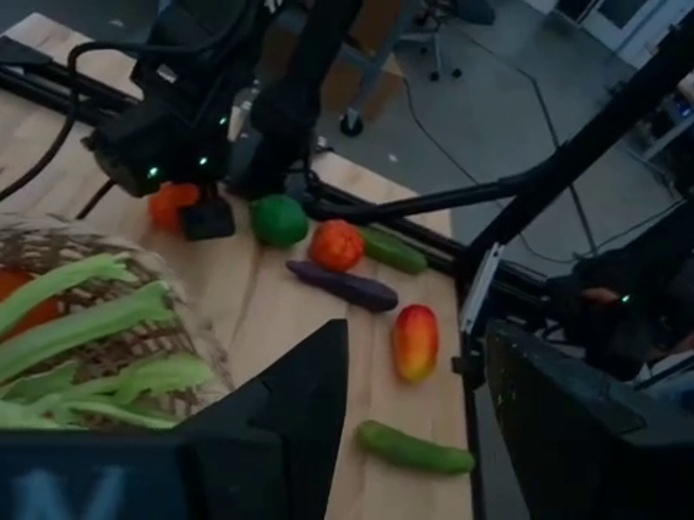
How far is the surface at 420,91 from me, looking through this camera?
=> 3.23 metres.
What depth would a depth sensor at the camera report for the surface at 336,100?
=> 2.49 metres.
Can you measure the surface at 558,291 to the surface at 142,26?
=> 2.29 metres.
